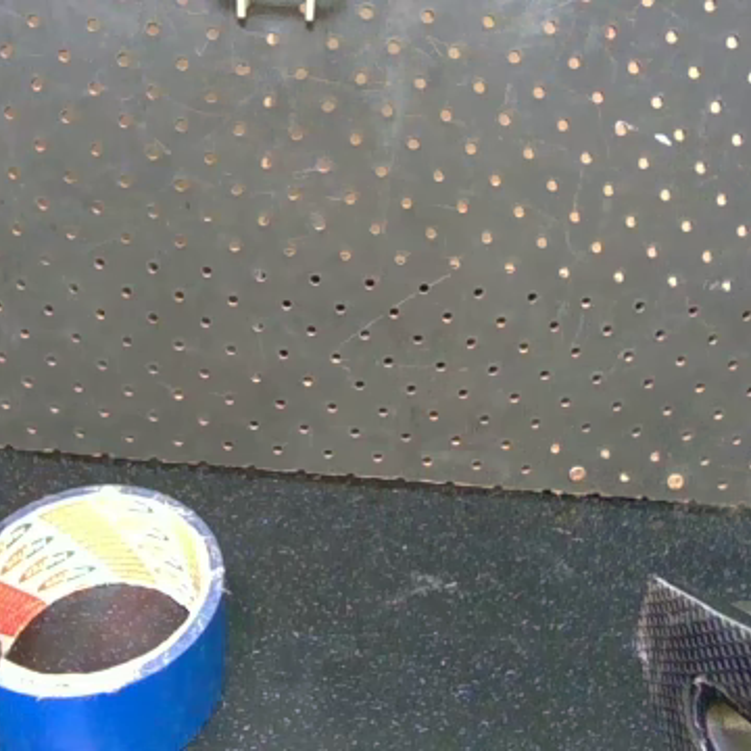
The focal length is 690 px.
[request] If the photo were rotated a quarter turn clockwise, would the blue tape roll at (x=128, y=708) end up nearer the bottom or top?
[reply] top
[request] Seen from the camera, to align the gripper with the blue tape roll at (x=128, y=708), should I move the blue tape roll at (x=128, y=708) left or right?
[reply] right
